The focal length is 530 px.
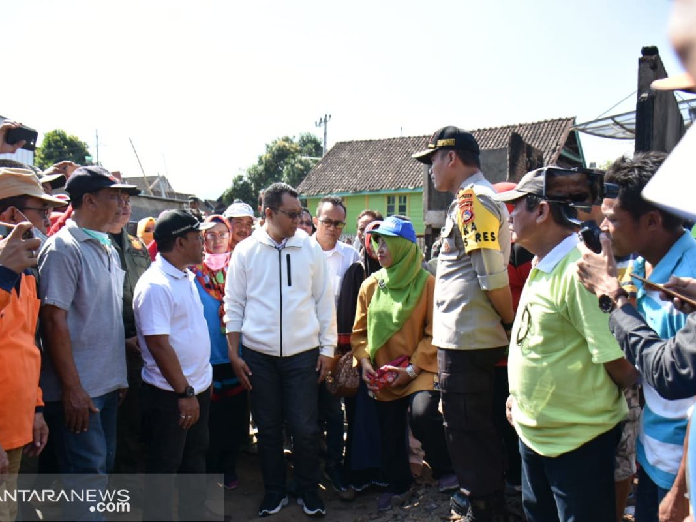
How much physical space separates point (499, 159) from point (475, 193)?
10.1 ft

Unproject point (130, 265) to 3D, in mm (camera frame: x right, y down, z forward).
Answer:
(-1596, 31, 3874)

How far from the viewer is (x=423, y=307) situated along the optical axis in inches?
155

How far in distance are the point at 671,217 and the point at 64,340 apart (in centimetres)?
284

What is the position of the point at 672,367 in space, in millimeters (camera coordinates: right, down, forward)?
(902, 295, 1487)

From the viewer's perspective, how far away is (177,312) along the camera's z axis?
3202mm

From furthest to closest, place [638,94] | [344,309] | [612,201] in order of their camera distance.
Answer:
[344,309] → [638,94] → [612,201]

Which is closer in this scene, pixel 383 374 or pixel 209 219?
pixel 383 374

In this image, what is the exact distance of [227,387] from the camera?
422cm

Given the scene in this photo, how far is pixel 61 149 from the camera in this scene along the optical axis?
3244 cm

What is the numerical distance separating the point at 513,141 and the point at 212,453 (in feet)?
14.8

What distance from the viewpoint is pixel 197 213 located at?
7221 millimetres

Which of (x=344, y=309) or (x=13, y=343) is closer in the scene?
(x=13, y=343)

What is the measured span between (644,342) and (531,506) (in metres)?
1.25

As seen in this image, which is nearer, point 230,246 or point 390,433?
point 390,433

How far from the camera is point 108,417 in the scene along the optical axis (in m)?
3.05

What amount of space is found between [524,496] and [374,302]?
1.86m

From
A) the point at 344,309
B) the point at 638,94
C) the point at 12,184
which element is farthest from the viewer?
the point at 344,309

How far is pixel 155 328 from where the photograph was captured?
3045 mm

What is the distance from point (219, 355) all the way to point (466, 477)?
2.08 m

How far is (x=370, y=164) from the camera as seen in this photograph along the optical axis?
2676 cm

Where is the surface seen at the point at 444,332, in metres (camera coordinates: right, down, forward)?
(0.59, 0.43, 3.23)

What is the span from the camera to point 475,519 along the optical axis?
3.17m
